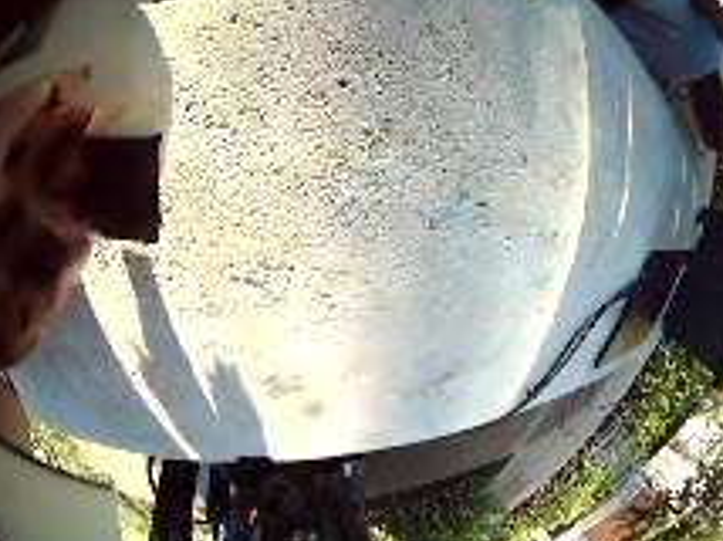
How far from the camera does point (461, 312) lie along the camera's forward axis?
0.662 feet

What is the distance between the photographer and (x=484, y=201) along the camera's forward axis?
0.167 m

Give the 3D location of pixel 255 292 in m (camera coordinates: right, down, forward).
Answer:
(-0.067, 0.013, 0.155)

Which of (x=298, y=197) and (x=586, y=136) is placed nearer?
(x=298, y=197)

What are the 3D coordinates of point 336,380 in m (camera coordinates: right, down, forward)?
(-0.022, 0.090, 0.200)

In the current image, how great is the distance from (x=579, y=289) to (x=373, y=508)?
2.113 meters

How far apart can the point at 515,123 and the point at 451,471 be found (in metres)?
2.093

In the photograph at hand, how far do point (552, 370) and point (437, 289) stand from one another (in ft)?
0.849

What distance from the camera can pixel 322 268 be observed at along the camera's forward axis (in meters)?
0.160

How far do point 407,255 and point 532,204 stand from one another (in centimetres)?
11.7

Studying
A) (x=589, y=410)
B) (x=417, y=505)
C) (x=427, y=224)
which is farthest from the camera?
(x=589, y=410)

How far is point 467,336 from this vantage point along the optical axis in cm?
21.7

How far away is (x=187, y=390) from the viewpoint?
0.563ft

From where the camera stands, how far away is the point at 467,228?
172 millimetres

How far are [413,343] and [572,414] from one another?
9.396 feet

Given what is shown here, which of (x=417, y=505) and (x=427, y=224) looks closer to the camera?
(x=427, y=224)

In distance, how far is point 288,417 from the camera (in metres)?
0.207

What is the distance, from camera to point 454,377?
23.7cm

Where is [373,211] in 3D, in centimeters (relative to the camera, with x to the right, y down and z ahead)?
(0.7, -3.6, 15.3)

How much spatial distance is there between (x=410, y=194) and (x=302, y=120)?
7.7 cm

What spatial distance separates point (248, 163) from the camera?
12.7cm

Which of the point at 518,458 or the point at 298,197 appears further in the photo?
the point at 518,458

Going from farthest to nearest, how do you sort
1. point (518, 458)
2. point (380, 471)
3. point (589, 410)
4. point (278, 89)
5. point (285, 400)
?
point (589, 410)
point (518, 458)
point (380, 471)
point (285, 400)
point (278, 89)
